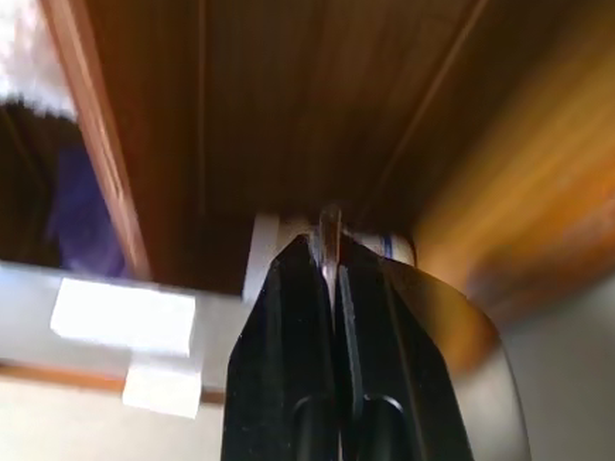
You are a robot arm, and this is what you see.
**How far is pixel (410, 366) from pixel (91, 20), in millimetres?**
approximately 123 millimeters

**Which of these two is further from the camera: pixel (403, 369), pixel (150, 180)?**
pixel (150, 180)

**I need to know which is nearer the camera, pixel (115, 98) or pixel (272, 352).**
pixel (272, 352)

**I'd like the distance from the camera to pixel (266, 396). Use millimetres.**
approximately 72 millimeters

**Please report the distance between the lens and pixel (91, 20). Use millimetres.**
approximately 144 millimeters

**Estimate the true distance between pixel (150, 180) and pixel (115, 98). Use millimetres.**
approximately 80 millimeters

